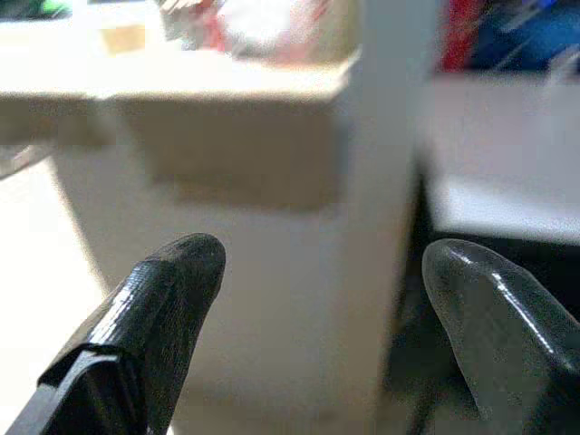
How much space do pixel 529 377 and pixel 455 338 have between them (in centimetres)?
2.5

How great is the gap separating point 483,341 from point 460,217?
1.156 feet

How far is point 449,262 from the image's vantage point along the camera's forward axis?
0.294 feet

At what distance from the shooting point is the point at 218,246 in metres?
0.106

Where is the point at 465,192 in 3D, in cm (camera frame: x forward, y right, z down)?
(45.0, 20.9, -3.1)

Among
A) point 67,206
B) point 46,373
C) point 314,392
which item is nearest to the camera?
point 46,373

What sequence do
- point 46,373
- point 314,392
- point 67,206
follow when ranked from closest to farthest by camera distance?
1. point 46,373
2. point 67,206
3. point 314,392

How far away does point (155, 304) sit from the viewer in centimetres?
6.7

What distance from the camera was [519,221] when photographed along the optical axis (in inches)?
15.43

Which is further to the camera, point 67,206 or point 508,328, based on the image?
point 67,206

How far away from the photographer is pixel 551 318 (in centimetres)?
6.4

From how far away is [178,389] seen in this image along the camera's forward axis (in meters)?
0.078

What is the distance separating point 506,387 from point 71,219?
30.08 inches

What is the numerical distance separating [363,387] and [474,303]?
82.1 centimetres

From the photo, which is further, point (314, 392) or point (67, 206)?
point (314, 392)

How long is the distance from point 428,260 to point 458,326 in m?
0.019

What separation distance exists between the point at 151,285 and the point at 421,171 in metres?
0.483

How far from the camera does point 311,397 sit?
2.821ft

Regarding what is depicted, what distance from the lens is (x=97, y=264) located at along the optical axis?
2.427 ft

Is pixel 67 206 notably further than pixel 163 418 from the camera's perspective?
Yes

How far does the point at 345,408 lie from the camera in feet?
2.827

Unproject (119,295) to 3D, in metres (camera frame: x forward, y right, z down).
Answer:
(0.068, -0.032, 0.014)

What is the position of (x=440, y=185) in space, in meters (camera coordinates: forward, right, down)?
(0.467, 0.185, -0.041)
